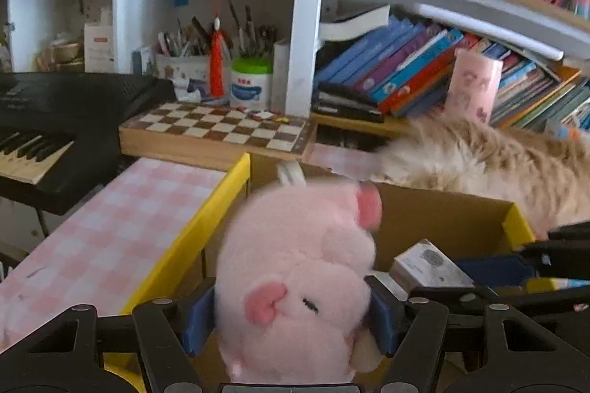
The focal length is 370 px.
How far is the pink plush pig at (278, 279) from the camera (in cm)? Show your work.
Actual span ≈ 5.1 cm
Edge pixels: (215, 273), (369, 290)
Apparent span = sqrt((369 - 215)^2 + (290 - 273)^2) = 155 px
Depth = focal length * actual span / apparent span = 370 * 5.1 / 155 = 12.2 cm
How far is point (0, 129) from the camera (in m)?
0.532
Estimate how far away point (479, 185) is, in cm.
43.8
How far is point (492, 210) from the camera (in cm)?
27.5
